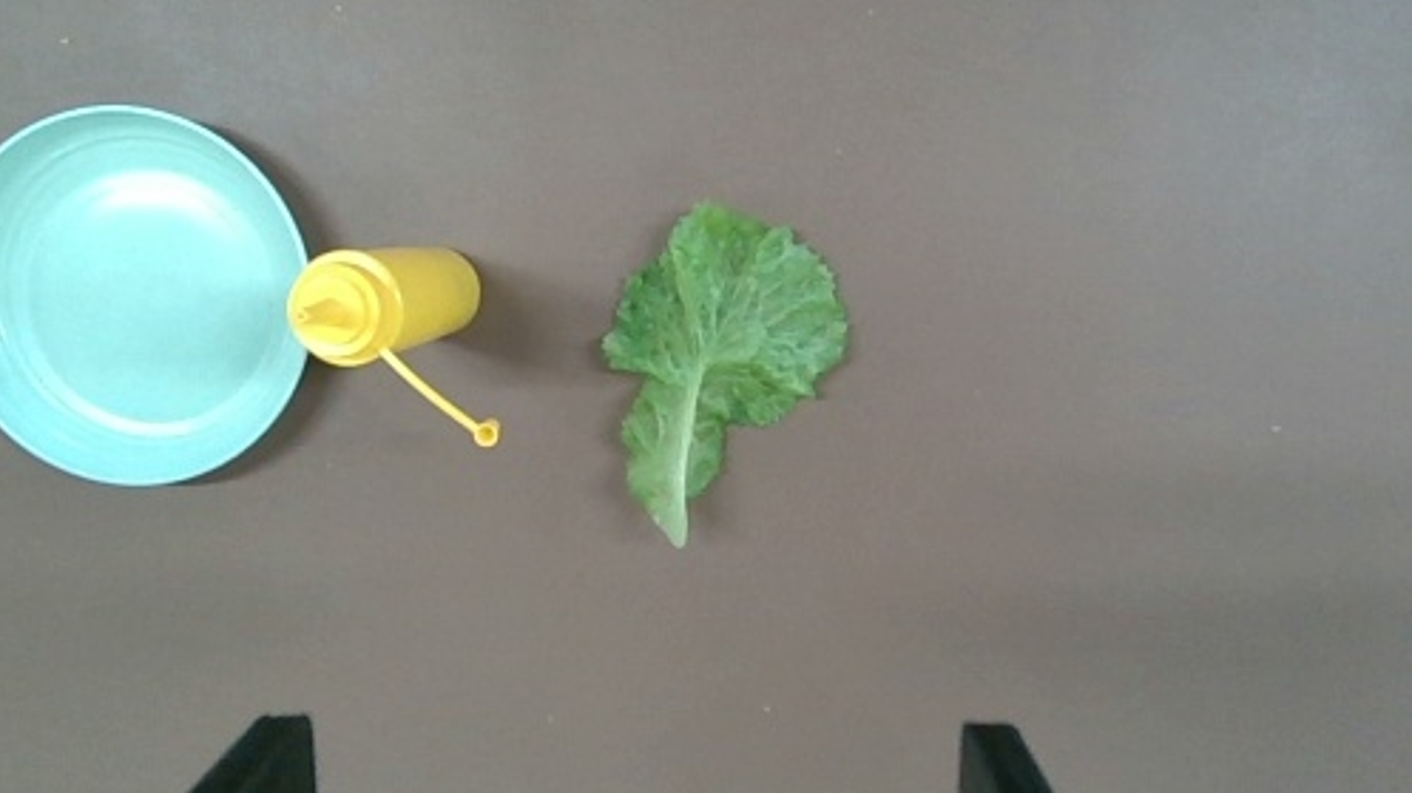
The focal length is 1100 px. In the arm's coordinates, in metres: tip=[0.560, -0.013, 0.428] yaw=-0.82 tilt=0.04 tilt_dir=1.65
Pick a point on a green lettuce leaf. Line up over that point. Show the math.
Green lettuce leaf: at (728, 328)
Where the gripper would land: (720, 392)
Offset right in the image ≈ 0.004 m
Offset up in the image ≈ 0.034 m
Image right, in the arm's axes = (cos(yaw), sin(yaw)) = (cos(-0.82), sin(-0.82)) = (0.682, -0.731)
Image up, in the arm's axes = (-sin(yaw), cos(yaw)) = (0.731, 0.682)
Move = offset right * image right + offset up * image up = 0.004 * (0.682, -0.731) + 0.034 * (0.731, 0.682) = (0.028, 0.020) m
Target = tip + move = (0.560, -0.013) + (0.028, 0.020) = (0.588, 0.007) m
Length of the move = sqrt(0.028^2 + 0.020^2) = 0.034 m
Lined up before the move (within 0.02 m)? 0.034 >= 0.02, so no
